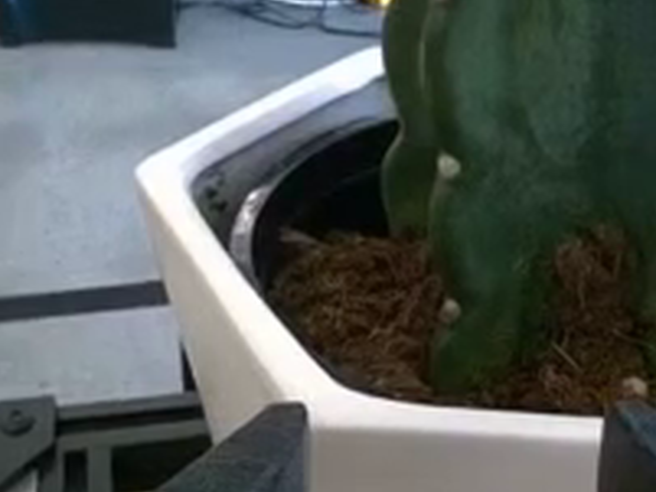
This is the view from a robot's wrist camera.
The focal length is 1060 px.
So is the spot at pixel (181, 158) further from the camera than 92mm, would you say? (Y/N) Y
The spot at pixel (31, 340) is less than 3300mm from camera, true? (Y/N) Y
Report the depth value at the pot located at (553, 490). The camera is 138mm from the pot located at (553, 490).
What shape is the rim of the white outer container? Angular, like a polygon
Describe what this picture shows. A thick green cactus grows in a black inner pot with brown fibrous material, set inside a white angular planter, with a grey floor behind and dark gripper fingers in front.
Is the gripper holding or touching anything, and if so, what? The gripper's dark fingers are at the front of the white planter, but it isn't clear whether they are touching it.
